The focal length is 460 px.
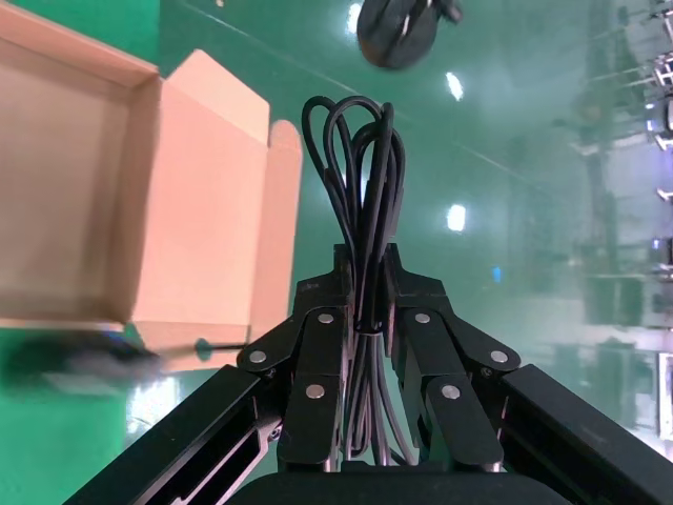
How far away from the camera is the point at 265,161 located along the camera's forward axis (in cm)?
52.6

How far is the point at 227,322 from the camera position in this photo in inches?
18.98

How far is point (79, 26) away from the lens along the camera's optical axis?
41.3cm

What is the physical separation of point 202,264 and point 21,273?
5.81 inches

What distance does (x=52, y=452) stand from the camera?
1.236 feet

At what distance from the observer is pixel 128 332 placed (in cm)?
42.6

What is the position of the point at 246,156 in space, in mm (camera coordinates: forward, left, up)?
(498, 97, 104)

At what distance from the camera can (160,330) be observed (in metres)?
0.43

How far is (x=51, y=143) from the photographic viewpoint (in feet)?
1.26

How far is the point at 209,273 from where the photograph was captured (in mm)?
458

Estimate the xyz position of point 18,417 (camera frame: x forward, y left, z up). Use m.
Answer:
(0.362, 0.254, -0.131)

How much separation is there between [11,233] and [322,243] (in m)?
0.34

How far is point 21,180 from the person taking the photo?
14.56 inches

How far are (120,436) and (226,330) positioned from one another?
5.35 inches

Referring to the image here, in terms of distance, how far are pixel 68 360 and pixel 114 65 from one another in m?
0.26

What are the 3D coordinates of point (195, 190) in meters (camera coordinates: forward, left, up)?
(0.438, 0.135, 0.059)

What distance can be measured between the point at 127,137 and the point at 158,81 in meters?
0.06

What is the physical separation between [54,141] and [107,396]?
0.23m
